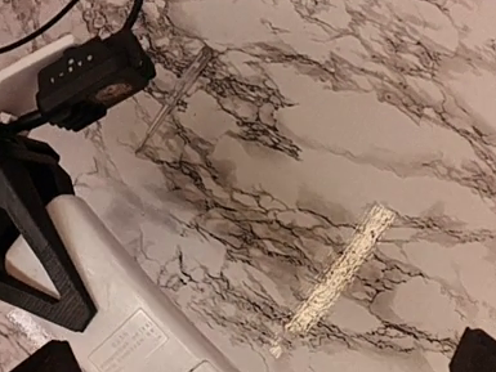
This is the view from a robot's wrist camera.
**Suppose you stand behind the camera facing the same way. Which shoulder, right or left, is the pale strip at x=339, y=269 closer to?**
right

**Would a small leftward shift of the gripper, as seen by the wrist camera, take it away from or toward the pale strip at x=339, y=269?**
away from

